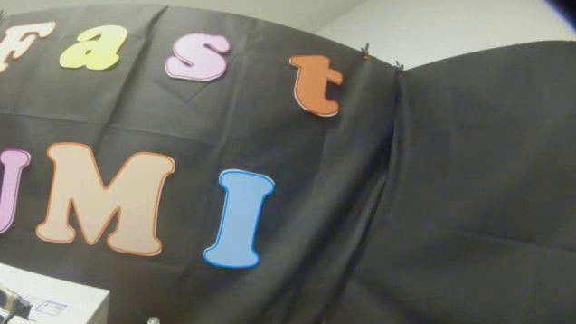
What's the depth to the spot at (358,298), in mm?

712 mm

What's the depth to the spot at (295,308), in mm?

732 mm

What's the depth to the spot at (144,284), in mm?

587 mm

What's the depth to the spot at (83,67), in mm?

606 mm

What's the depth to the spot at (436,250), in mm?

598 mm

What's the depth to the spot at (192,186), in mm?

671 mm

